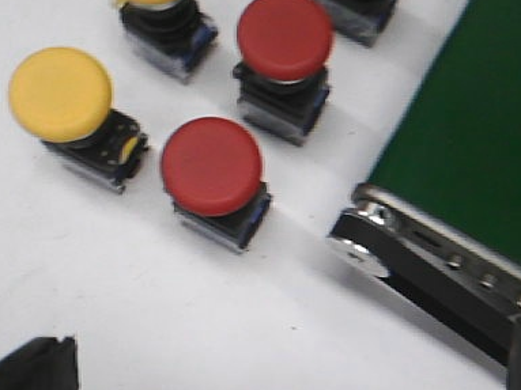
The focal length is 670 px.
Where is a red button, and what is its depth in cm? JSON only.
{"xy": [284, 29], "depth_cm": 26.0}
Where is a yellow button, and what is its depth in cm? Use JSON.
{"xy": [57, 87], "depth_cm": 24.9}
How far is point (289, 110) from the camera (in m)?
0.294
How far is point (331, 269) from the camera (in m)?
0.310
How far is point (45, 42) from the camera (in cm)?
33.5
